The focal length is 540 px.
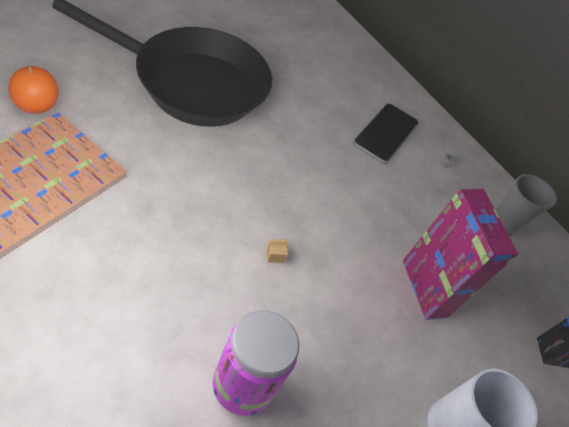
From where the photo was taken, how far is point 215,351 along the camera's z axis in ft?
2.233

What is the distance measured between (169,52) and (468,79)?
697mm

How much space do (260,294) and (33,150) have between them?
0.401m

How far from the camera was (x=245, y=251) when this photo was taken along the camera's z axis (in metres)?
0.782

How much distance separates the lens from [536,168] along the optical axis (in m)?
1.202

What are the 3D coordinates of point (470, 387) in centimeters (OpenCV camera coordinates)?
(21.0, 19.7, 62.2)

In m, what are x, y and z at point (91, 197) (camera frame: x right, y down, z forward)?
(-0.283, -0.023, 0.767)

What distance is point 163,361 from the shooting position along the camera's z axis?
2.152 feet

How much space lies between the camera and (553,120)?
1.137 metres

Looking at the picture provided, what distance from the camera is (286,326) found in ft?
1.878

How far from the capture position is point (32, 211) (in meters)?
0.719

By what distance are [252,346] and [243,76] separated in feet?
1.985

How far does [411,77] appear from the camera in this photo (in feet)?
3.734

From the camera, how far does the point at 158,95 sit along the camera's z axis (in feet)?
3.029

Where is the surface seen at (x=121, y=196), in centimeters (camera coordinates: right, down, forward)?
(-24.3, -2.6, 78.5)
